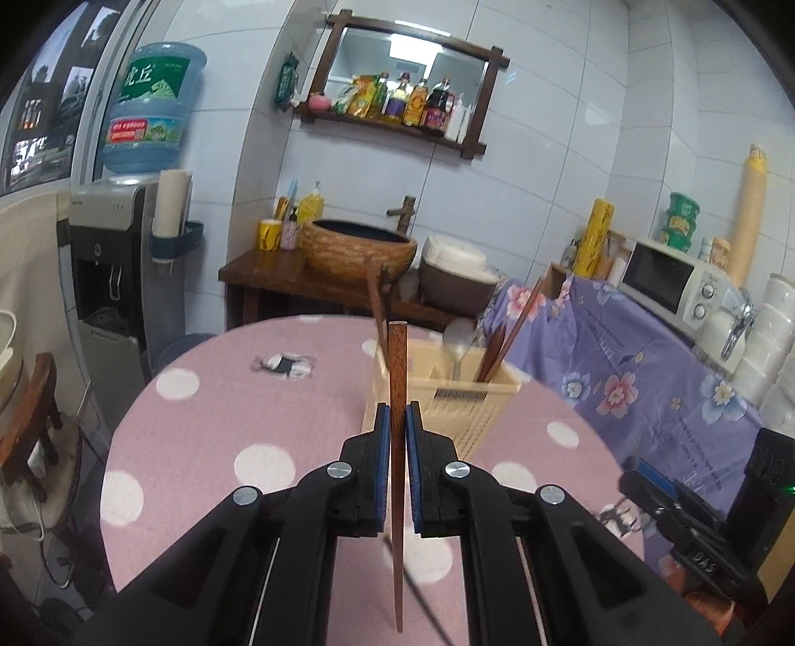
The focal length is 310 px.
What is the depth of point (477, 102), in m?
0.958
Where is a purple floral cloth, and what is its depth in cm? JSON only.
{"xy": [627, 375], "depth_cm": 75.2}
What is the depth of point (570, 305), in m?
1.118
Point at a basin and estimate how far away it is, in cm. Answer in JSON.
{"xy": [338, 247], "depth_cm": 82.5}
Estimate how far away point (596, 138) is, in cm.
103.5
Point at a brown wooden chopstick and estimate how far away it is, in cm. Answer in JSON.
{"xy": [534, 294], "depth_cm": 32.7}
